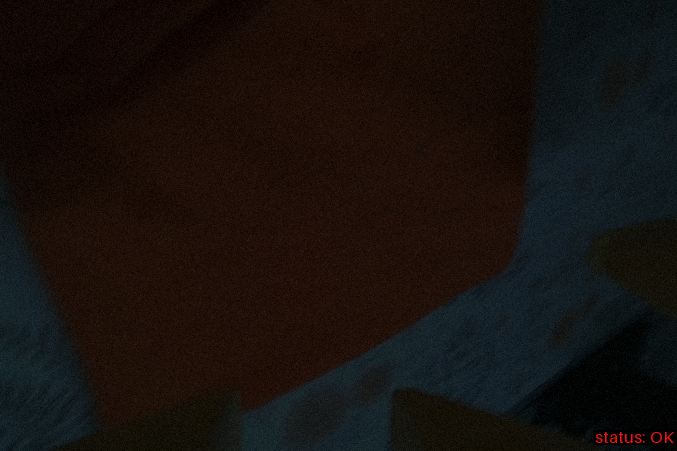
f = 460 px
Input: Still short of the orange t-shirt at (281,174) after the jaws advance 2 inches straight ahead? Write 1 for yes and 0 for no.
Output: 1
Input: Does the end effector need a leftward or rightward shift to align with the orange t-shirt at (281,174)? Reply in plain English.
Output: With respect to the fingers, the orange t-shirt at (281,174) is located on the left.
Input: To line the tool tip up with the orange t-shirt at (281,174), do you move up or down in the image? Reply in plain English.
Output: In the wrist camera image, pointing straight at the orange t-shirt at (281,174) requires the gripper to move up.
